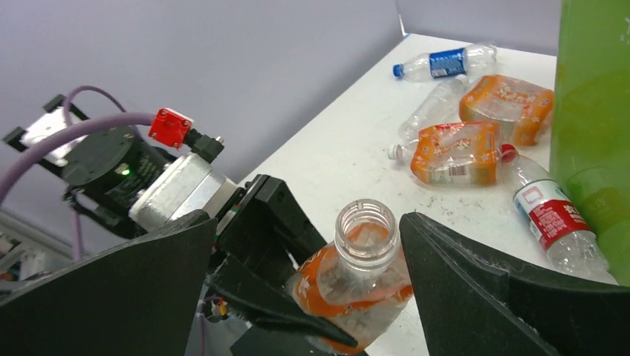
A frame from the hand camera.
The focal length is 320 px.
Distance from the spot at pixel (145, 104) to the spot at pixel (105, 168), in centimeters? about 52.6 centimetres
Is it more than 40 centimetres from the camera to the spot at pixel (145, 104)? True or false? true
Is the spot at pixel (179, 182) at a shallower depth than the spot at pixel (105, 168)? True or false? true
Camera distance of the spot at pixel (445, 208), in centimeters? about 56.0 centimetres
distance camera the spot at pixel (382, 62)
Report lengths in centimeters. about 91.5 centimetres
